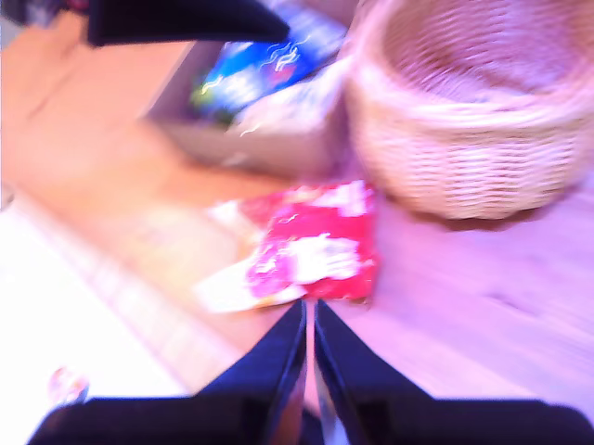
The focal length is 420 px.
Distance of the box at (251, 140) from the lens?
36.5 cm.
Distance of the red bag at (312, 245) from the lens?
32.4 cm.
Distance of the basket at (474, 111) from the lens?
23.8 cm.
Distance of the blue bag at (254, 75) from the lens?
44.1 cm.
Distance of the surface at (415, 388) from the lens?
8.1 cm.
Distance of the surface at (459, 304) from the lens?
30.6 cm.
